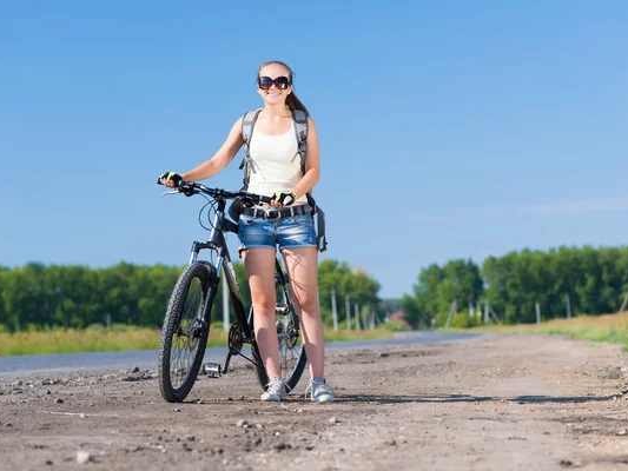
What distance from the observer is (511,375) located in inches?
405

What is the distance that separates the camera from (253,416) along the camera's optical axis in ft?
17.6

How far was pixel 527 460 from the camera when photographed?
12.5ft

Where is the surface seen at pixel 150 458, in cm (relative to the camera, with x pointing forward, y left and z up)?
(370, 65, -88)

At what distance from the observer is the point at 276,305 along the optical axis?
7220mm

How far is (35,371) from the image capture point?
487 inches

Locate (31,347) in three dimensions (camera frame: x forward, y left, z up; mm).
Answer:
(23144, 6984, -2779)

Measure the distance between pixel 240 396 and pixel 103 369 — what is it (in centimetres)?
603

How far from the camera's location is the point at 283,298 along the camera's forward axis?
7.20 metres

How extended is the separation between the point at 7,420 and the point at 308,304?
230 centimetres

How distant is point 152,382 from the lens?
353 inches

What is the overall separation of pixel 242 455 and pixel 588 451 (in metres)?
1.52

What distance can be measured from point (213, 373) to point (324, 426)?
72.7 inches

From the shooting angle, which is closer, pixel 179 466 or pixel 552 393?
pixel 179 466

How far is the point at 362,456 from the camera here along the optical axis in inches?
151

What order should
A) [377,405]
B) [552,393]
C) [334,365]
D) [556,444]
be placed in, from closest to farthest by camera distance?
[556,444]
[377,405]
[552,393]
[334,365]

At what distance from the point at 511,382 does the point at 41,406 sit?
4720mm

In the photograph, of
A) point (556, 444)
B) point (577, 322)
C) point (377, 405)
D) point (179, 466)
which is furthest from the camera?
point (577, 322)

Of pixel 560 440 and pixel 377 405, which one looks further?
pixel 377 405

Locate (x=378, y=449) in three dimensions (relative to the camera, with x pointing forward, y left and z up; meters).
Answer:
(4.05, -0.28, -0.93)

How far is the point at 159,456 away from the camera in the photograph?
3758mm

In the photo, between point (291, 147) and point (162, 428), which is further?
point (291, 147)

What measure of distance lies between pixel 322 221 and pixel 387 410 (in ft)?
4.55
